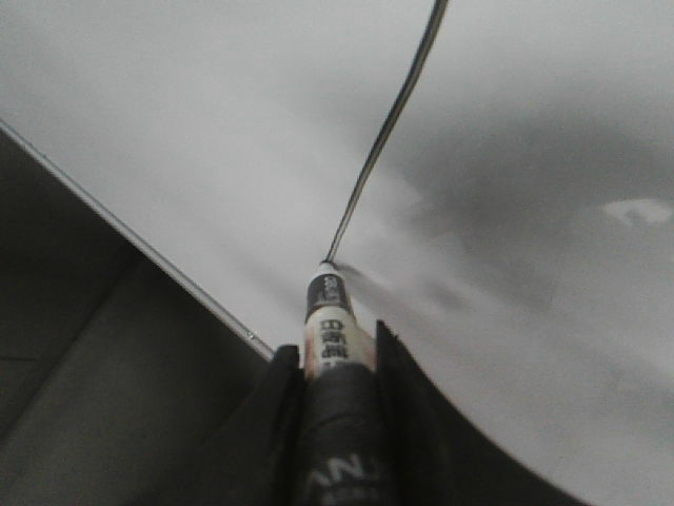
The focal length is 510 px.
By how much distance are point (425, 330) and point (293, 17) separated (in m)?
0.120

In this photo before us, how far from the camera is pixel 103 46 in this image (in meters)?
0.226

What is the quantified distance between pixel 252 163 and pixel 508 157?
0.344ft

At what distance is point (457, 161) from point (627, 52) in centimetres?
5.0

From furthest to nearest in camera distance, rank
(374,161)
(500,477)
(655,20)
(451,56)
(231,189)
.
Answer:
(231,189) > (374,161) > (451,56) > (655,20) > (500,477)

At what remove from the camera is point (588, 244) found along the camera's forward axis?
0.444 feet

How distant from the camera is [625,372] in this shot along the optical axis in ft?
0.493

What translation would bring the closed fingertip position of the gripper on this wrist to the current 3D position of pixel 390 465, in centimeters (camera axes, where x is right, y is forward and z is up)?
(0.6, -4.6, 0.1)

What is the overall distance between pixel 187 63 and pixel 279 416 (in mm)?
153

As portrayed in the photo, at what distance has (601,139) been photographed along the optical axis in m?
0.120

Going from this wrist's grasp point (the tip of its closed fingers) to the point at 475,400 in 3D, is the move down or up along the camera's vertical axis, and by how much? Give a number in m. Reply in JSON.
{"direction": "down", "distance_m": 0.030}

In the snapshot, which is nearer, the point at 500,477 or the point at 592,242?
the point at 500,477

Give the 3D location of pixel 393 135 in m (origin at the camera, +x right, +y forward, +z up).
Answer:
(0.016, 0.156, 0.032)

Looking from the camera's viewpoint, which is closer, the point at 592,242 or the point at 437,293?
the point at 592,242

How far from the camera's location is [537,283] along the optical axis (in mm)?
152

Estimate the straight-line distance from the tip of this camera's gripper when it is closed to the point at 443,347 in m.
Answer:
0.090

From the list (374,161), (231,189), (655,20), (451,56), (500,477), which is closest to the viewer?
(500,477)

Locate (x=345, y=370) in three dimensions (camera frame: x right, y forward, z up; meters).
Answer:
(0.001, 0.094, -0.023)

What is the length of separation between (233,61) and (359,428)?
140 mm

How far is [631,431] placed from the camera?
0.160m

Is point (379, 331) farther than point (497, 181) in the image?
No

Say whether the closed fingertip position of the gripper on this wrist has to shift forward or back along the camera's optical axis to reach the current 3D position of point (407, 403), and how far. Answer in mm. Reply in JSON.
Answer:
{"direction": "back", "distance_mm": 32}

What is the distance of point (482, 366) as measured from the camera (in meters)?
0.189

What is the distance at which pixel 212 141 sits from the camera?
21.4cm

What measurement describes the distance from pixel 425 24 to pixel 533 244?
6.6cm

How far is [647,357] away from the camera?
0.468 feet

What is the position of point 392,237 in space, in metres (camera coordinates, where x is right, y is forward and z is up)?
(0.018, 0.182, 0.002)
